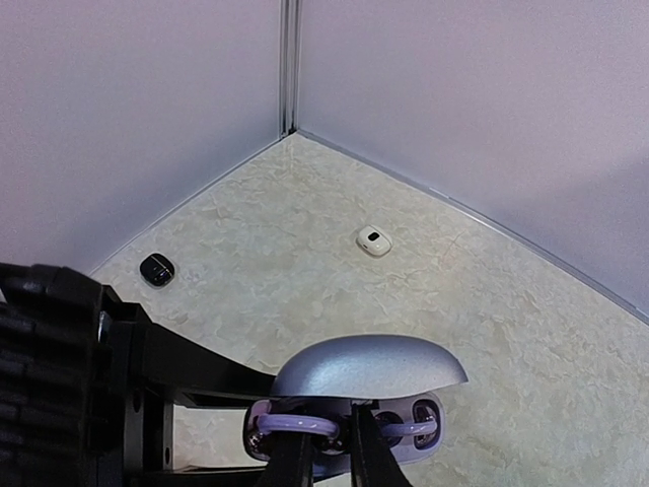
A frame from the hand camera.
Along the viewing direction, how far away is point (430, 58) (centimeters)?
51.7 cm.

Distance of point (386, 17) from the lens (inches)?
20.2 in.

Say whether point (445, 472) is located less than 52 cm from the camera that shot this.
Yes.

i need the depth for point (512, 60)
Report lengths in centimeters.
43.6 cm.

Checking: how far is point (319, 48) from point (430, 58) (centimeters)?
23.5 cm.

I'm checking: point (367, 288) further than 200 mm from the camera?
Yes.

